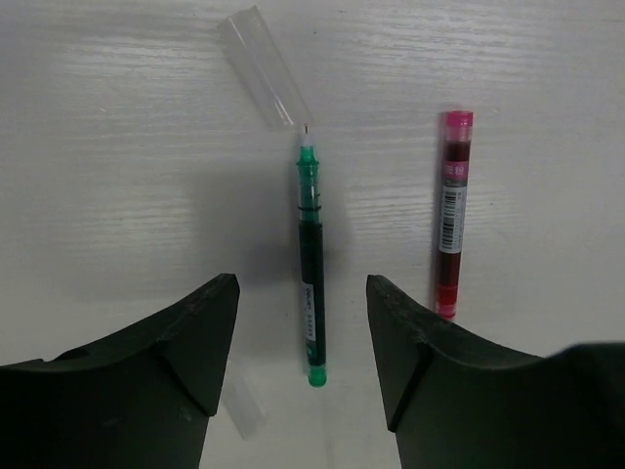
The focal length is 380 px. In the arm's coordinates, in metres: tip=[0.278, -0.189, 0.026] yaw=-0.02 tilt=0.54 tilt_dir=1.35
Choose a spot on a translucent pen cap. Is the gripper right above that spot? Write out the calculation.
Translucent pen cap: at (252, 53)
Spot straight below the gripper: (297, 267)
Offset right in the picture ~ -0.014 m
Offset up in the picture ~ 0.082 m
Picture right, in the arm's axes = (cos(yaw), sin(yaw)) = (cos(-0.02), sin(-0.02)) = (1.000, -0.020)
Picture up, in the arm's axes = (-sin(yaw), cos(yaw)) = (0.020, 1.000)
Move = offset right * picture right + offset up * picture up = -0.014 * (1.000, -0.020) + 0.082 * (0.020, 1.000) = (-0.012, 0.082) m
Goal = tip + move = (0.278, -0.189) + (-0.012, 0.082) = (0.266, -0.107) m
Distance to move = sqrt((-0.012)**2 + 0.082**2) = 0.083 m
Lined up (within 0.02 m)? 0.083 >= 0.02, so no
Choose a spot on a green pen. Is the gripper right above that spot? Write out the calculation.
Green pen: at (311, 229)
Spot straight below the gripper: (297, 267)
Offset right in the picture ~ 0.006 m
Offset up in the picture ~ 0.018 m
Picture right, in the arm's axes = (cos(yaw), sin(yaw)) = (cos(-0.02), sin(-0.02)) = (1.000, -0.020)
Picture up, in the arm's axes = (-sin(yaw), cos(yaw)) = (0.020, 1.000)
Move = offset right * picture right + offset up * picture up = 0.006 * (1.000, -0.020) + 0.018 * (0.020, 1.000) = (0.006, 0.018) m
Goal = tip + move = (0.278, -0.189) + (0.006, 0.018) = (0.284, -0.171) m
Distance to move = sqrt(0.006**2 + 0.018**2) = 0.019 m
Lined up (within 0.02 m)? 0.019 < 0.02, so yes
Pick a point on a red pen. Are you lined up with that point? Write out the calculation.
Red pen: at (456, 147)
Spot straight below the gripper: (297, 267)
Offset right in the picture ~ 0.064 m
Offset up in the picture ~ 0.048 m
Picture right, in the arm's axes = (cos(yaw), sin(yaw)) = (cos(-0.02), sin(-0.02)) = (1.000, -0.020)
Picture up, in the arm's axes = (-sin(yaw), cos(yaw)) = (0.020, 1.000)
Move = offset right * picture right + offset up * picture up = 0.064 * (1.000, -0.020) + 0.048 * (0.020, 1.000) = (0.065, 0.047) m
Goal = tip + move = (0.278, -0.189) + (0.065, 0.047) = (0.343, -0.142) m
Distance to move = sqrt(0.065**2 + 0.047**2) = 0.080 m
Lined up (within 0.02 m)? 0.080 >= 0.02, so no
